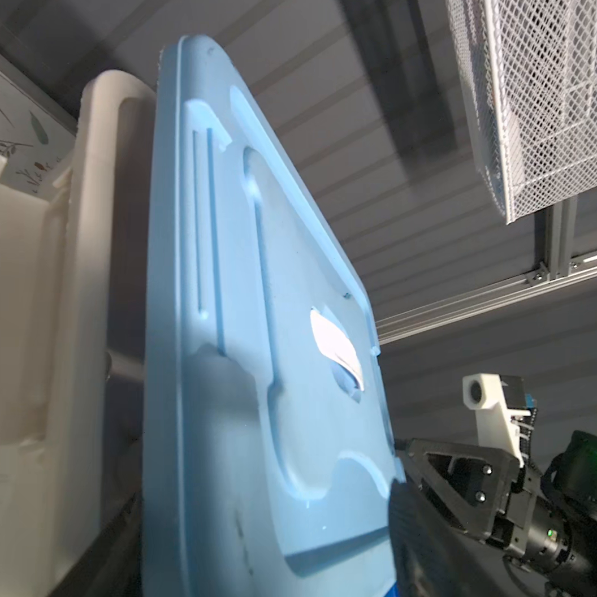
[request] How far in front of the tool tip does the blue lid at 270,461 sit along the gripper's pointing direction, ignoring sideways offset? Use a full sentence.
[reply] For the fingertips to be even with the blue lid at 270,461, the arm must advance 2.7 centimeters.
